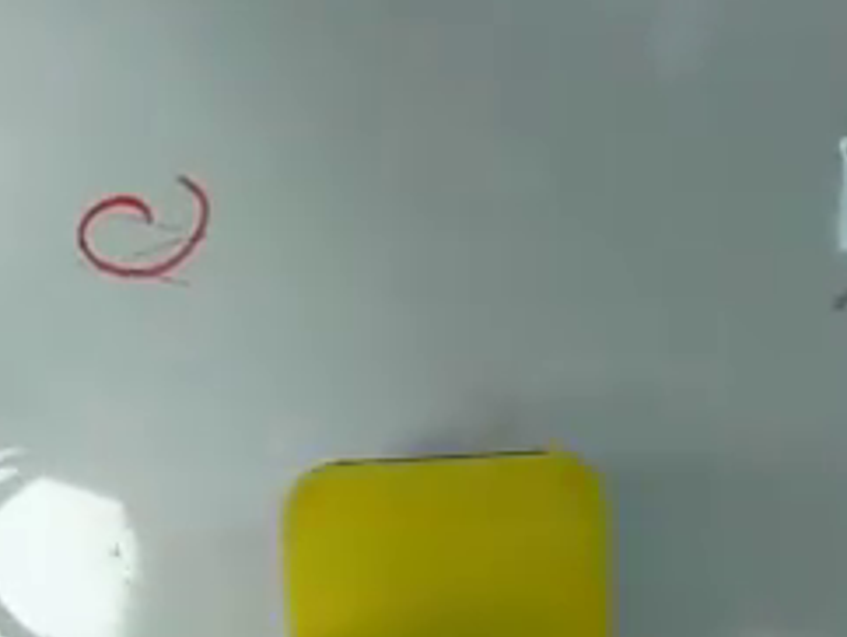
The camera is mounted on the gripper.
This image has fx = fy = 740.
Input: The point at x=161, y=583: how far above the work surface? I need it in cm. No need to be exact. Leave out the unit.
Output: 0
